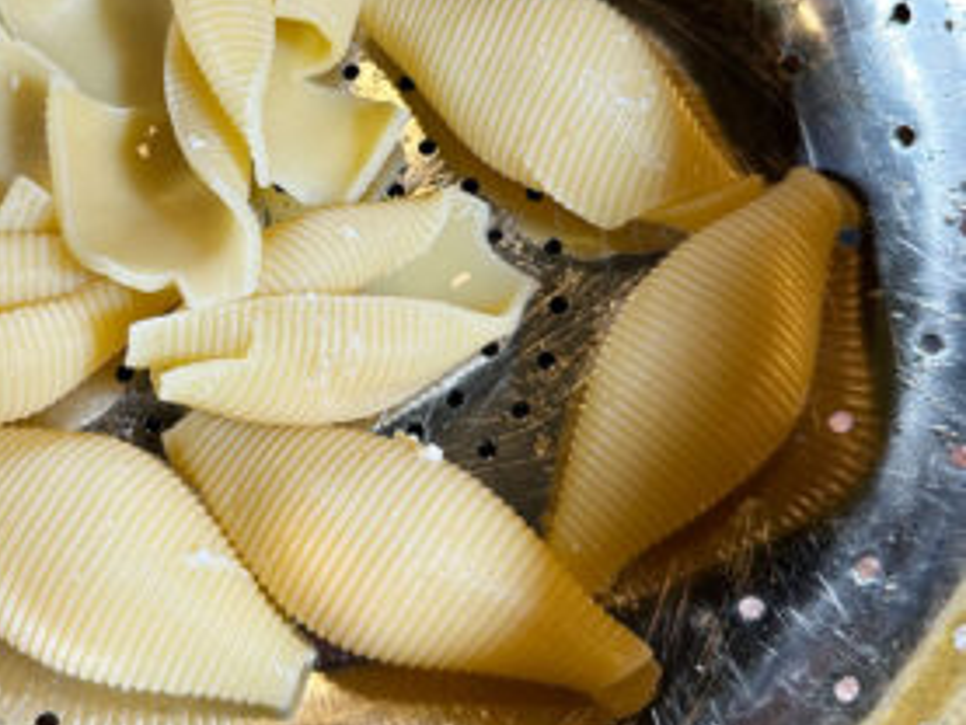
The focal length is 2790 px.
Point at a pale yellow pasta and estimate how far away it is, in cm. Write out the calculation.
Position in the image: (406, 559)
Endpoints: (169, 437), (653, 688)
Apparent size = √((653 - 169)² + (688 - 437)²) = 545 px
Real size ≈ 6.5 cm
Depth = focal length · real size / apparent size = 2790 · 6.5 / 545 = 33.3 cm
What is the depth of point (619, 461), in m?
0.34
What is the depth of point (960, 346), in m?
0.36
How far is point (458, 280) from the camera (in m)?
0.36
